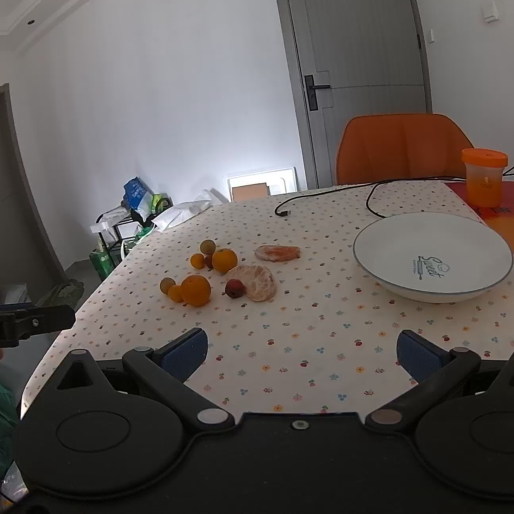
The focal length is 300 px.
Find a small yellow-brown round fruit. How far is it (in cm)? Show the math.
Pixel: (196, 287)
Opposite edges: (193, 274), (198, 307)
Apparent size = sqrt((198 - 193)**2 + (307 - 274)**2) = 33 px
Real size ~ 4.3 cm
Distance = focal length * real size / apparent size = 300 * 4.3 / 33 = 39.1 cm
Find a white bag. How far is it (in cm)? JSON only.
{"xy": [178, 213], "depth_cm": 67.5}
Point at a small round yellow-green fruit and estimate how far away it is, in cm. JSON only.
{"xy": [205, 244], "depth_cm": 50.5}
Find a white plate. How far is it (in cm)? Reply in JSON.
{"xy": [423, 257], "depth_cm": 38.9}
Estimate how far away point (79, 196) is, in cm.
200.3
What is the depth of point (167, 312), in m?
0.38
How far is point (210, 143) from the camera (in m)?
1.83
